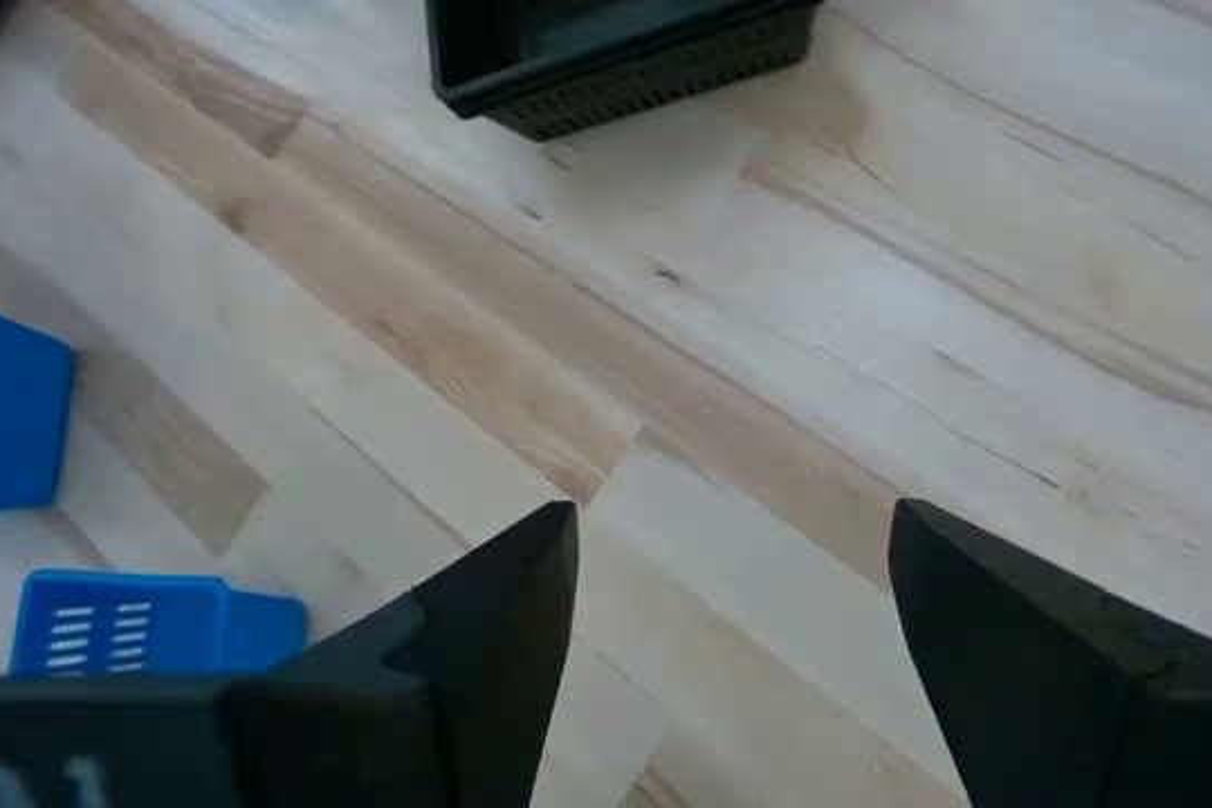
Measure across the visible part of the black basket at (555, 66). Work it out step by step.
True size ≈ 14.1 cm
Edges: (434, 70), (773, 70)
Size in the image = 773 - 434 = 339 px
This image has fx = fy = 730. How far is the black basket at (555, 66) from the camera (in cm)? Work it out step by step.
Distance from the camera = focal length × true size / size in the image = 730 × 14.1 / 339 = 30.4 cm
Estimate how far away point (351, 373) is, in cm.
36.0
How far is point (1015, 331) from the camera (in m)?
0.27
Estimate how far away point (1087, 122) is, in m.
0.28
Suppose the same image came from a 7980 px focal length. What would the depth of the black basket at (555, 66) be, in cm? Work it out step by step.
Distance from the camera = focal length × true size / size in the image = 7980 × 14.1 / 339 = 331.9 cm
